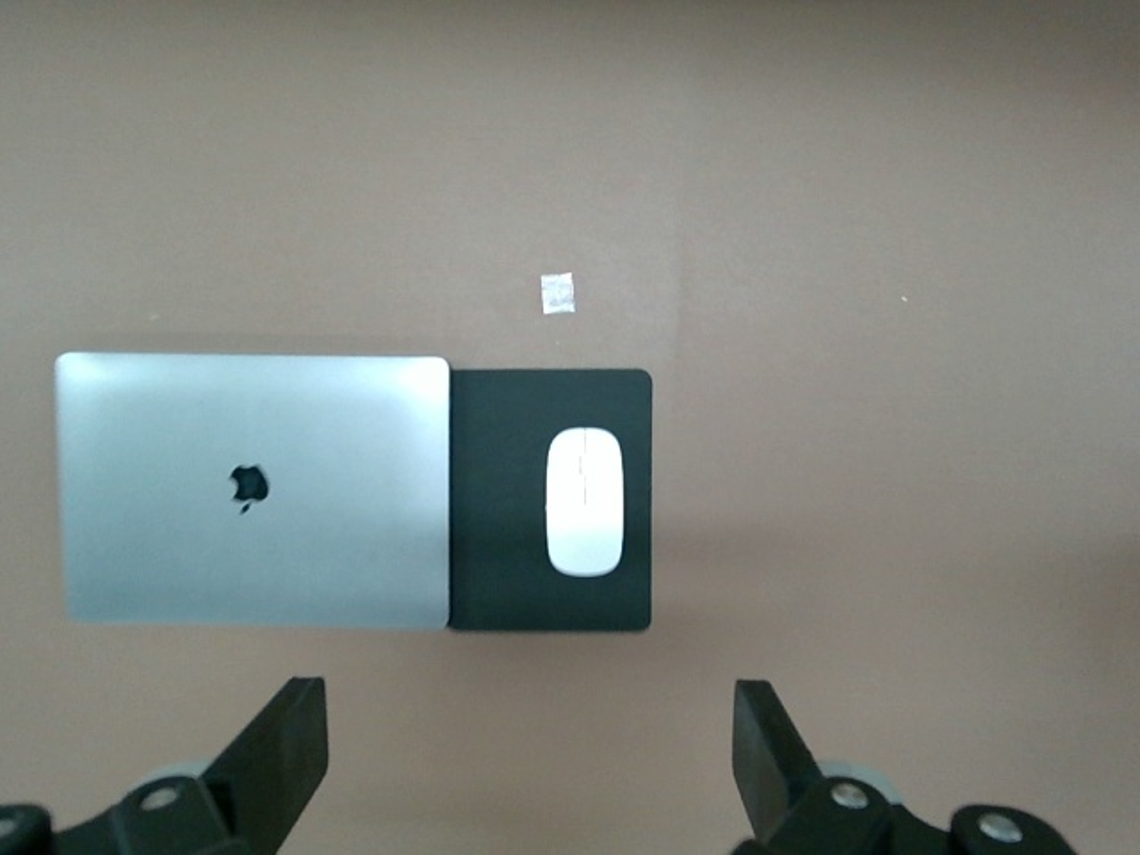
Q: Width of the mouse at [583, 458] please. Answer in millimeters. Reply in plain English.
A: Probably around 59 mm.
Q: Give an estimate of the overall length of the mouse at [583, 458]. Answer in millimeters. Reply in plain English.
A: About 116 mm.
